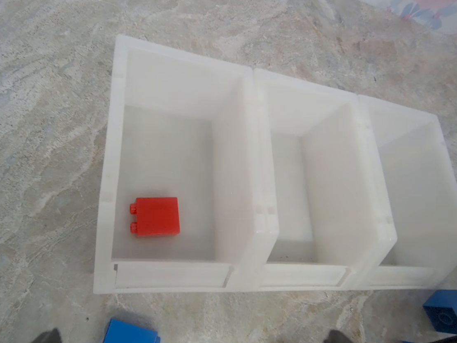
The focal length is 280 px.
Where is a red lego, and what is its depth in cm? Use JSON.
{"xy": [155, 210], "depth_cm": 24.5}
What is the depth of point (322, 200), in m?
0.304
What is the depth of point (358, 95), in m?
0.282
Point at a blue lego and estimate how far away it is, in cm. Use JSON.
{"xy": [130, 342], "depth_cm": 21.2}
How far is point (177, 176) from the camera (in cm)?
27.8
